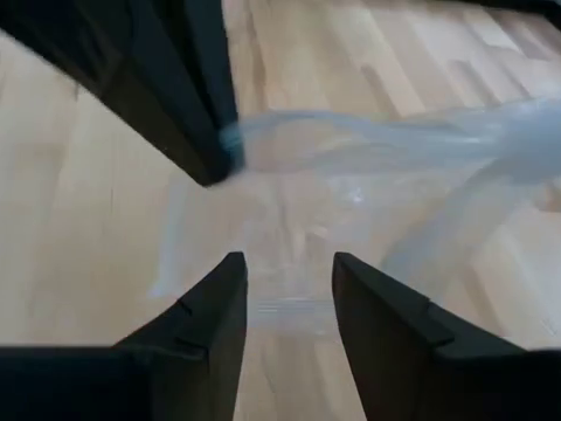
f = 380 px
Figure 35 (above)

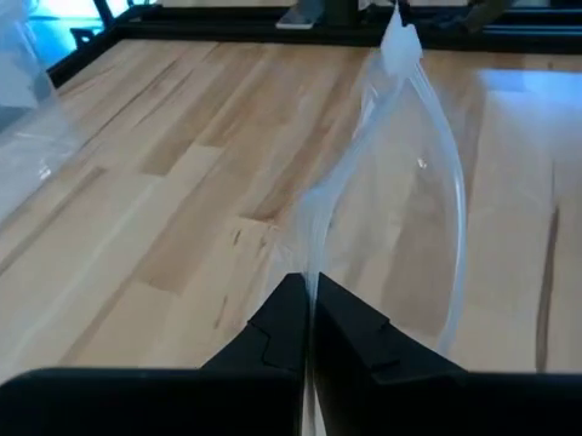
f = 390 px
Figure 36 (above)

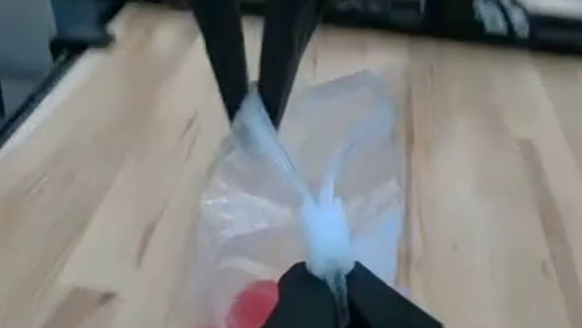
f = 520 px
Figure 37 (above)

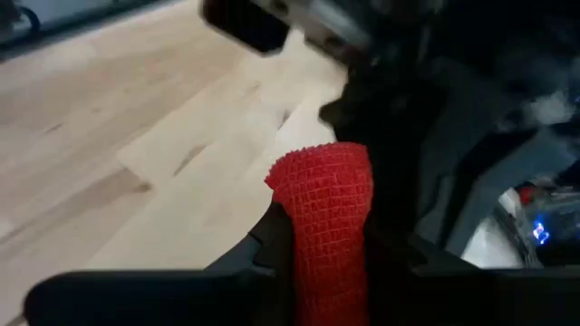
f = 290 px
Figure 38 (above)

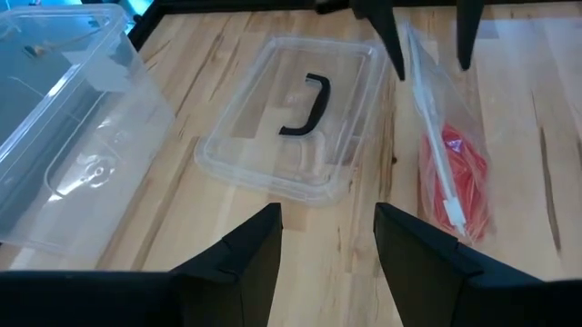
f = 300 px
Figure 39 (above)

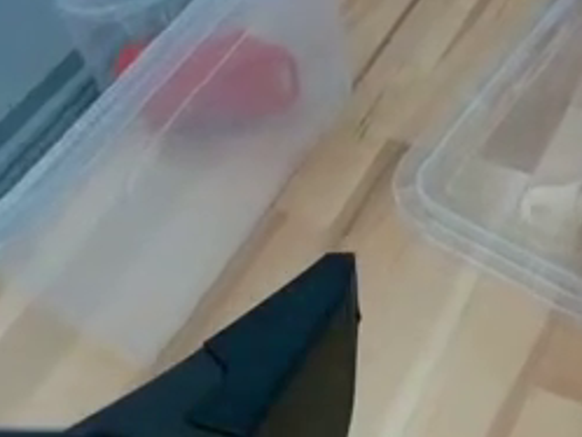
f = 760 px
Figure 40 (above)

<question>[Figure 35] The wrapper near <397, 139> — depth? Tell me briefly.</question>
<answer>The depth of the wrapper near <397, 139> is 287 millimeters.</answer>
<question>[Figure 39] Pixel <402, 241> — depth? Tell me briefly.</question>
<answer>The distance from the camera to pixel <402, 241> is 79 millimeters.</answer>
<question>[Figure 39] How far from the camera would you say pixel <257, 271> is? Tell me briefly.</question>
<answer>Pixel <257, 271> sits 72 millimeters from the camera.</answer>
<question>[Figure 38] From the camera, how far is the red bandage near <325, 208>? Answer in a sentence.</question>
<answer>From the lens, the red bandage near <325, 208> is about 84 millimeters away.</answer>
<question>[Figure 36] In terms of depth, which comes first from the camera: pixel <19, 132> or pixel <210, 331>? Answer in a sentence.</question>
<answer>For pixel <19, 132> versus pixel <210, 331>, closer to the camera is pixel <210, 331>.</answer>
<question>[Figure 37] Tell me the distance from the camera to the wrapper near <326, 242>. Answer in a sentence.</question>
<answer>The distance from the camera to the wrapper near <326, 242> is 102 millimeters.</answer>
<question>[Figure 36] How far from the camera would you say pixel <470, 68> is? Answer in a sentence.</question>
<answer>The estimated depth of pixel <470, 68> from the camera is 441 millimeters.</answer>
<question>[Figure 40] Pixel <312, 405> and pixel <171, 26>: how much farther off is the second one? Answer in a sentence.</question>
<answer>Pixel <171, 26> is more remote from the camera than pixel <312, 405> by 221 millimeters.</answer>
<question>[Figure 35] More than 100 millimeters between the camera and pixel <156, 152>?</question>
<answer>yes</answer>
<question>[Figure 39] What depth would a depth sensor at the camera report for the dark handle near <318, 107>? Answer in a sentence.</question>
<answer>Relative to the camera, the dark handle near <318, 107> sits at a depth of 381 millimeters.</answer>
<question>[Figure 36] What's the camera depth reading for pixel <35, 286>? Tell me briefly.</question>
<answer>The distance between the lens and pixel <35, 286> is 296 millimeters.</answer>
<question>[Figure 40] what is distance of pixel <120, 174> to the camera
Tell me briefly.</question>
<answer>The range from the camera to pixel <120, 174> is 325 millimeters.</answer>
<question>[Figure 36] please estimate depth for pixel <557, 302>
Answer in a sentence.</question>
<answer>From where the picture was taken, pixel <557, 302> is about 252 millimeters away.</answer>
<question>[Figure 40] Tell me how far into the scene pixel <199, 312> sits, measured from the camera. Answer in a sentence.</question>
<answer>Seen from the camera, pixel <199, 312> lies at a depth of 411 millimeters.</answer>
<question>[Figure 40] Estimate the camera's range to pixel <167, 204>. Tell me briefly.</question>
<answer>The depth at pixel <167, 204> is 360 millimeters.</answer>
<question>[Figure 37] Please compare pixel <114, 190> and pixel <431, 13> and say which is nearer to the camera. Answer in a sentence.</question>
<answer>The nearer to the camera, of pixel <114, 190> and pixel <431, 13>, is pixel <114, 190>.</answer>
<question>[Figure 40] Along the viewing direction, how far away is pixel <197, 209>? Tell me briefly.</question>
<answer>The z-distance from the camera to pixel <197, 209> is 380 millimeters.</answer>
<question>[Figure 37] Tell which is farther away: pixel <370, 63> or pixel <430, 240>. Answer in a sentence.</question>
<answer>Of pixel <370, 63> and pixel <430, 240>, the more remote from the camera is pixel <370, 63>.</answer>
